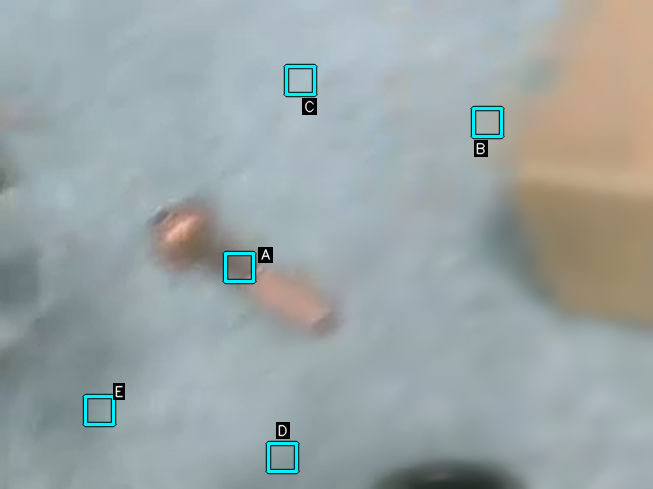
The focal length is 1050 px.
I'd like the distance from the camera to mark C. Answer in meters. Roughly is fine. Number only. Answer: 0.40
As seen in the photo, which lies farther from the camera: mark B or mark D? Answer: mark B
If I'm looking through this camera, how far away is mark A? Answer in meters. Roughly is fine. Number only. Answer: 0.34
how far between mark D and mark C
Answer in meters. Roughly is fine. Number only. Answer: 0.16
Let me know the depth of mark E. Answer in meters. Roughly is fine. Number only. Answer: 0.33
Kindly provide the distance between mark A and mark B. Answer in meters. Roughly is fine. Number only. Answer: 0.09
